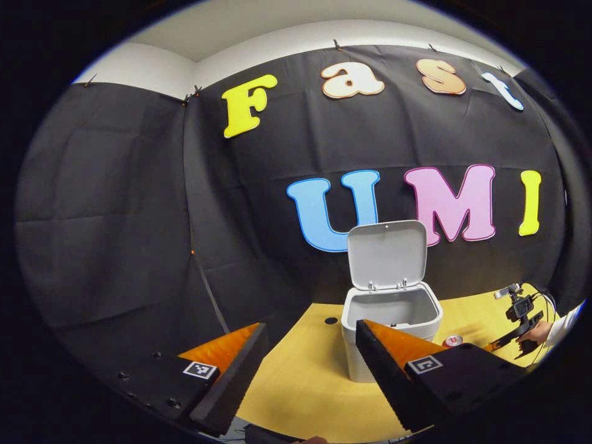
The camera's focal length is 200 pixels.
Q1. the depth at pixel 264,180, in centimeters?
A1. 75.6 centimeters

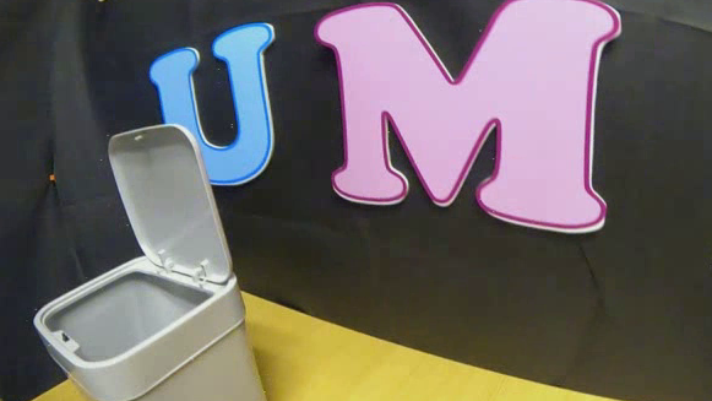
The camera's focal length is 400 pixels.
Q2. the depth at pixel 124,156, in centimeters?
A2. 40.7 centimeters

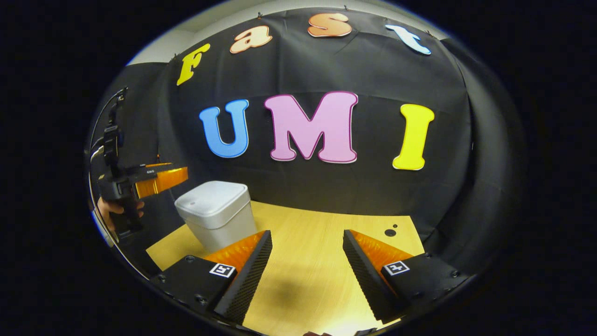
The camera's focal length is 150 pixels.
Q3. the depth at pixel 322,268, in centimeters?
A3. 39.6 centimeters

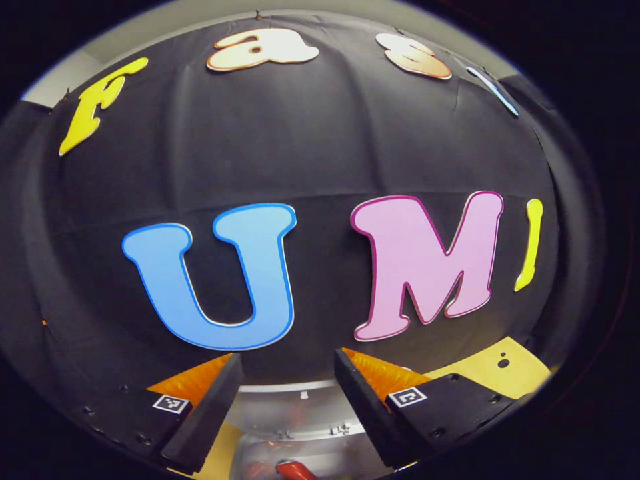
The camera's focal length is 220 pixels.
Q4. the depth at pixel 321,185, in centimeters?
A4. 32.4 centimeters

